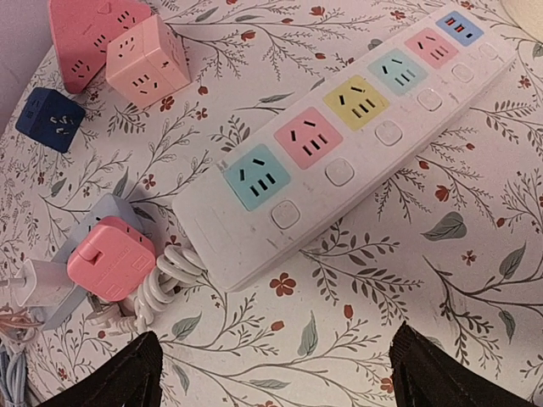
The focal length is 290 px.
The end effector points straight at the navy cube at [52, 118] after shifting 24.6 cm to the left and 6.6 cm up.
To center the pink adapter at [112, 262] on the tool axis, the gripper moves 12.1 cm to the left and 3.5 cm down.
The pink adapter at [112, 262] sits 15.6 cm from the gripper's fingertips.
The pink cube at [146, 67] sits 23.2 cm from the gripper's fingertips.
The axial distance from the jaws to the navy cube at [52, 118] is 20.2 cm.
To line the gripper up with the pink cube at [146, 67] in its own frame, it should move 10.8 cm to the left and 10.0 cm up.
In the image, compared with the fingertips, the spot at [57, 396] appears lower.
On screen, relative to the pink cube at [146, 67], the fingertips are lower.
